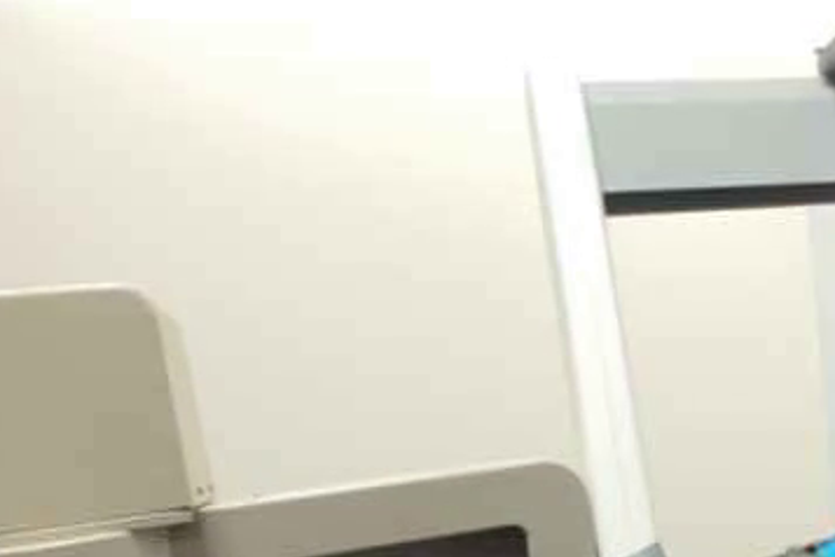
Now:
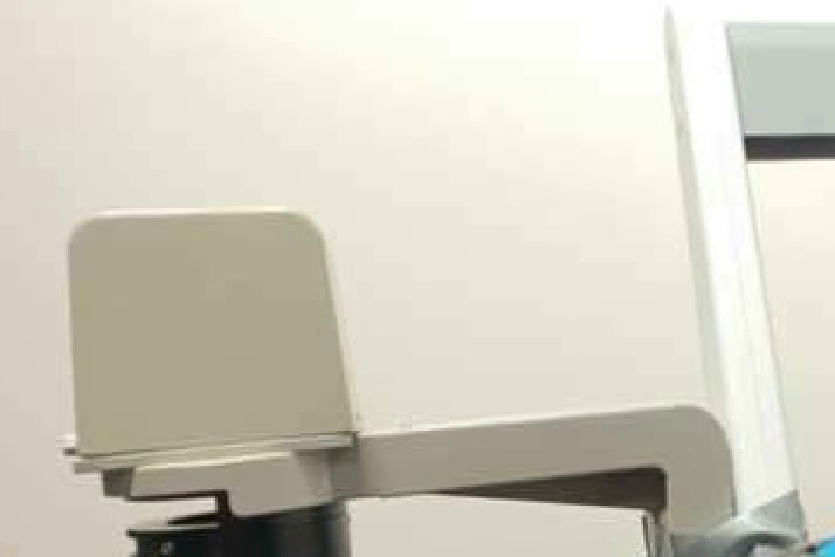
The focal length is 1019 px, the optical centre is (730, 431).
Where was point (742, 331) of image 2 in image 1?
[602, 385]
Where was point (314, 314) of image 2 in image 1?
[149, 390]
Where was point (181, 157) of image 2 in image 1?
[75, 217]
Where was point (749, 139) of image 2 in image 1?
[608, 195]
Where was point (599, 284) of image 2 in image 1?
[514, 329]
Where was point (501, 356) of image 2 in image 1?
[416, 405]
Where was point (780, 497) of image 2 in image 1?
[642, 549]
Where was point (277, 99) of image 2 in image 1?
[174, 155]
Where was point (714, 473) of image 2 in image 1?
[576, 529]
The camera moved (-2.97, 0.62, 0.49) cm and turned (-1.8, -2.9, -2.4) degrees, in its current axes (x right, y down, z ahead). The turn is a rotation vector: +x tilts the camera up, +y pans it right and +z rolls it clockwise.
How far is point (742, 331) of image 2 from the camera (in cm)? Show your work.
In image 1: (602, 385)
Lens distortion: small
Corrected for the turn = (602, 385) rotated by (1.8, 2.9, 2.4) degrees = (657, 349)
Parallax in x = 657 - 742 = -85 px
Pixels from centre = 657 - 730 = -73 px
Depth = (focal length * move right - pixels from centre * move ahead) / parallax = (1019 * (-2.97) - (-73) * 0.49) / (-85) = (-3026.43 - (-35.77)) / (-85) = -2990.66 / (-85) = 35.2 cm
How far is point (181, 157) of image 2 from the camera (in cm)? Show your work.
In image 1: (75, 217)
Lens distortion: too large to triangulate
Estimated depth ≈ 101.7 cm
